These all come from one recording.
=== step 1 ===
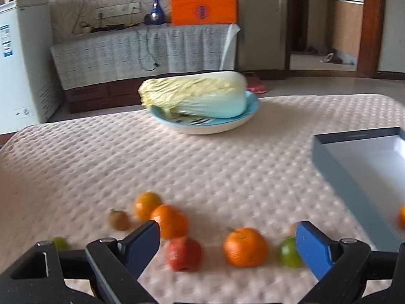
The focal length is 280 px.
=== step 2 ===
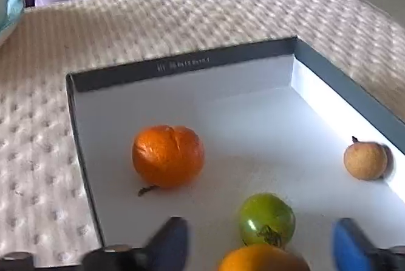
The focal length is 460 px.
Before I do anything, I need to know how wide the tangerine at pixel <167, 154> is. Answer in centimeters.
4.0
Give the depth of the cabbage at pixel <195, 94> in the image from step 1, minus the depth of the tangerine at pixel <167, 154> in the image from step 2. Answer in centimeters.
24.1
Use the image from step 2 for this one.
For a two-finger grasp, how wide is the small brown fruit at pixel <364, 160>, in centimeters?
3.0
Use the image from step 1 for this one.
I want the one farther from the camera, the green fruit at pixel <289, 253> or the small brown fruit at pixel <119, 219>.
small brown fruit
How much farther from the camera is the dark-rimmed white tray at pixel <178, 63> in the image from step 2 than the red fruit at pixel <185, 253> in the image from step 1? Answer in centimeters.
6.9
